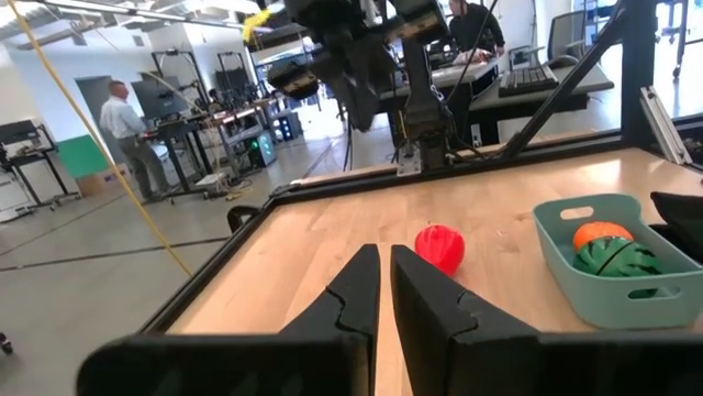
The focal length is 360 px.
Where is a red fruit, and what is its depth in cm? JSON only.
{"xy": [437, 240], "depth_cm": 41.7}
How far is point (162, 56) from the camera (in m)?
5.095
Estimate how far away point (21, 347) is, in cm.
227.5
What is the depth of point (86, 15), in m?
4.889
